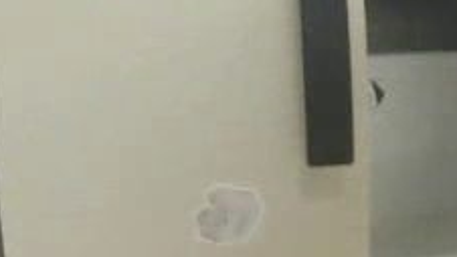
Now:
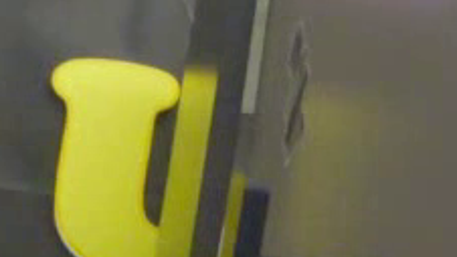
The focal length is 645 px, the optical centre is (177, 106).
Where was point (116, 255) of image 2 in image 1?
hidden
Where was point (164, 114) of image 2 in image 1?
out of view
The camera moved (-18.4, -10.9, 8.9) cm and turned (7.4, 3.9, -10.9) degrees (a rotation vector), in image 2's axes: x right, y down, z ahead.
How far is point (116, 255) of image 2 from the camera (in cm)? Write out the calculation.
Match in image 1: hidden, so can't triangulate
Estimated depth: about 79.4 cm
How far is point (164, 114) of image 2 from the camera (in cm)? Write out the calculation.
Match in image 1: out of view, so can't triangulate
Estimated depth: about 83.0 cm
